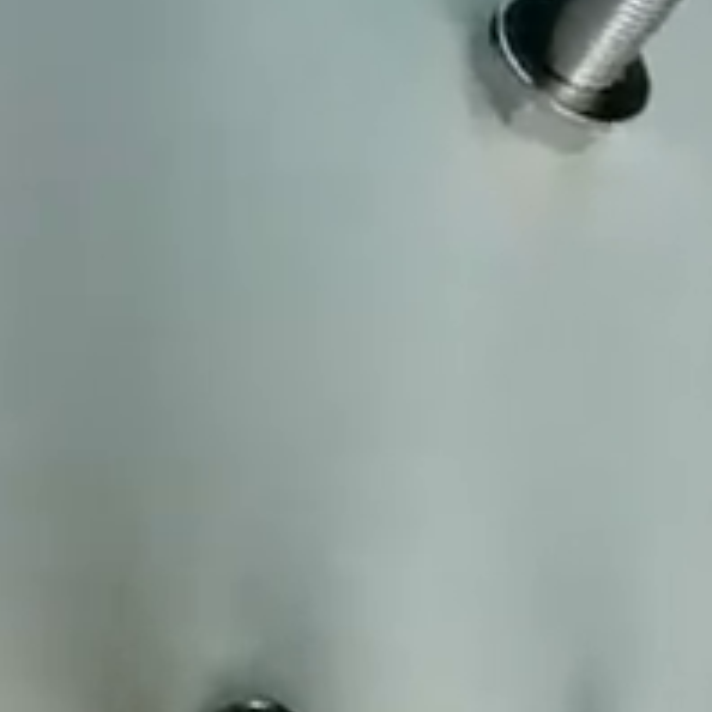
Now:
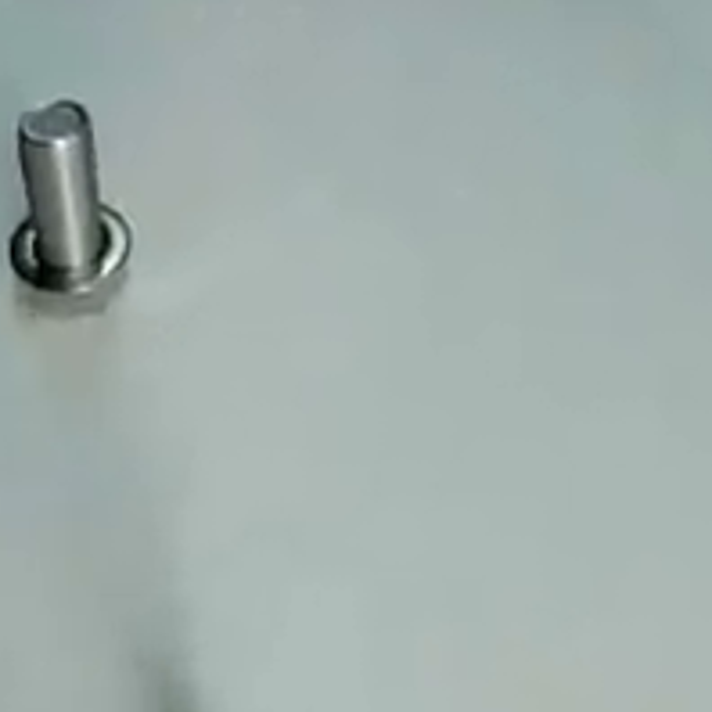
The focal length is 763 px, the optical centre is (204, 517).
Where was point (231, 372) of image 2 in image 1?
[711, 297]
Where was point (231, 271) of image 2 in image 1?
out of view
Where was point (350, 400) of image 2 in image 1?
out of view
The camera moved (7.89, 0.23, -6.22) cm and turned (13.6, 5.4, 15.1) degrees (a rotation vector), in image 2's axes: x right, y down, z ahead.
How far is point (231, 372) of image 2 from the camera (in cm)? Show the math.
Match in image 1: (711, 297)
Lens distortion: too large to triangulate
Estimated depth ~ 22.0 cm
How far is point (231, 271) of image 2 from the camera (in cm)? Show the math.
Match in image 1: out of view, so can't triangulate
Estimated depth ~ 23.2 cm
